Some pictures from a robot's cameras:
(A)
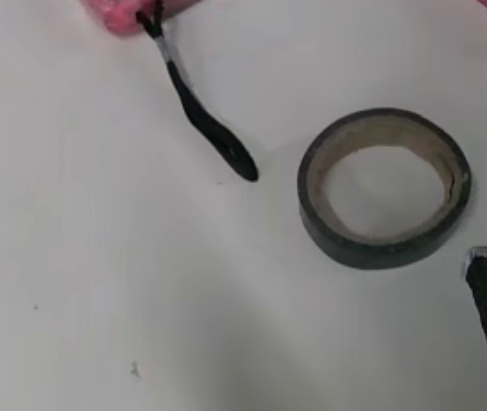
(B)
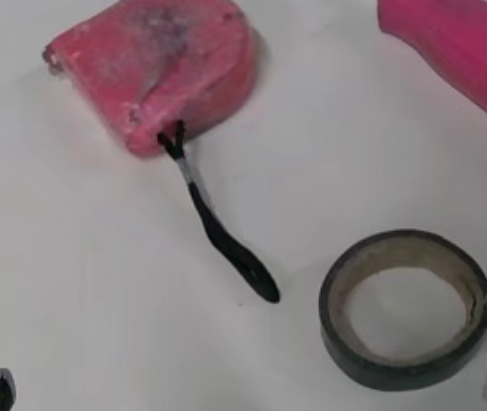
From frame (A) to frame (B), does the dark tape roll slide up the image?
No

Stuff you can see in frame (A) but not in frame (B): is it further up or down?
Down

